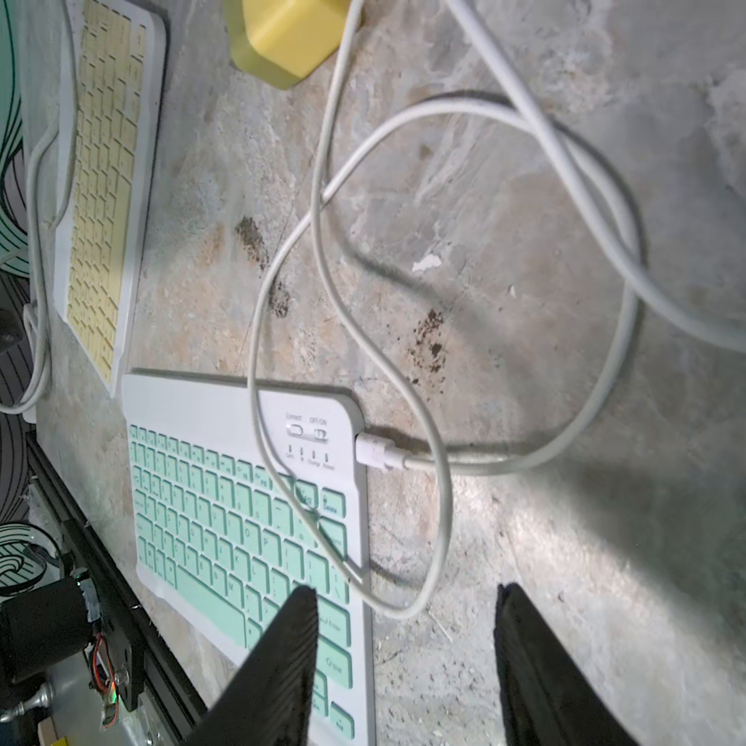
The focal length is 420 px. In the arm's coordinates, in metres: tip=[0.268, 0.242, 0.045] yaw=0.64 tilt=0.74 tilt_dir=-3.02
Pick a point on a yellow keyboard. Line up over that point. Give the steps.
Yellow keyboard: pixel (111, 37)
Going straight down, the gripper lands at: (496, 525)
Gap right in the picture ≈ -0.275 m
Gap up in the picture ≈ 0.227 m
Picture right, in the arm's axes = (cos(yaw), sin(yaw)) = (cos(0.64), sin(0.64)) = (0.802, 0.597)
Picture up, in the arm's axes = (-sin(yaw), cos(yaw)) = (-0.597, 0.802)
Move = gap right × picture right + gap up × picture up = -0.275 × (0.802, 0.597) + 0.227 × (-0.597, 0.802) = (-0.356, 0.018) m
Goal = tip + move = (0.268, 0.242) + (-0.356, 0.018) = (-0.088, 0.260) m
Distance to move = √((-0.356)² + 0.018²) = 0.356 m
Lined up before moving (within 0.02 m)? 0.356 ≥ 0.02, so no
